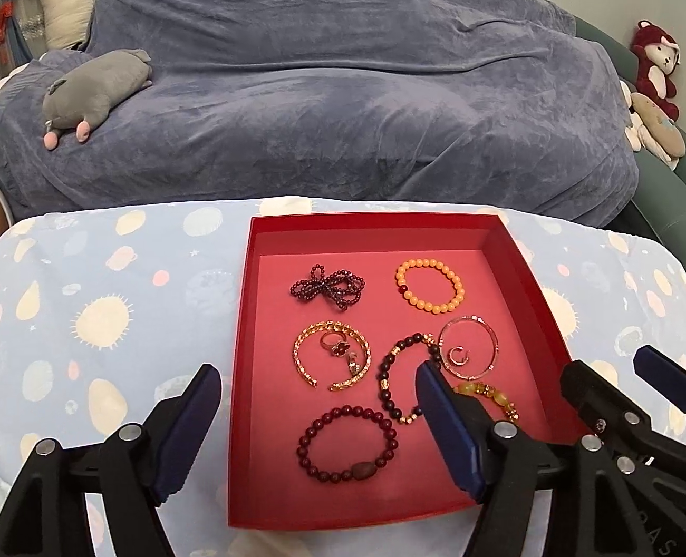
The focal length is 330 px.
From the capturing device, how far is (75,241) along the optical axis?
0.307 metres

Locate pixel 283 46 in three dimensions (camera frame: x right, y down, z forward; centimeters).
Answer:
(-17.6, -76.0, 84.9)

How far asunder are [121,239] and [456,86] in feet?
3.365

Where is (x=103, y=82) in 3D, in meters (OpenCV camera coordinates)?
(-0.669, -0.568, 0.607)

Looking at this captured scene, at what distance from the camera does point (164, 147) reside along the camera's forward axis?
25.70 inches

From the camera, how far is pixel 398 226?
0.297 metres

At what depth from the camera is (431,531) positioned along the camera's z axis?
0.161 metres

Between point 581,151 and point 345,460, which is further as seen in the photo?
point 581,151

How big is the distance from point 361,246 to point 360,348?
4.06 inches

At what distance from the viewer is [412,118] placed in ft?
2.280

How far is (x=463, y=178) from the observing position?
2.526ft

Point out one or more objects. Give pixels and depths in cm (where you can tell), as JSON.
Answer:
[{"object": "ring", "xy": [336, 344]}, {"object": "red tray", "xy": [239, 358], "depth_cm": 19.5}, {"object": "small C-shaped hoop", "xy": [459, 355]}, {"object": "grey plush toy", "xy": [96, 89], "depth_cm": 59.2}, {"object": "whole dark red bead bracelet", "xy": [347, 445]}, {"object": "blue velvety cover", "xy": [341, 94], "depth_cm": 71.8}]

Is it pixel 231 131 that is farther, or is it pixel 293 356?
pixel 231 131

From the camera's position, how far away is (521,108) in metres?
0.772

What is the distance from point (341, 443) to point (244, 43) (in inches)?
44.90

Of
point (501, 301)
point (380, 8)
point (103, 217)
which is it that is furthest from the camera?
point (380, 8)

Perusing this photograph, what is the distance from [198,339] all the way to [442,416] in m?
0.214

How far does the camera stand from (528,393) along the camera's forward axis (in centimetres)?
22.8
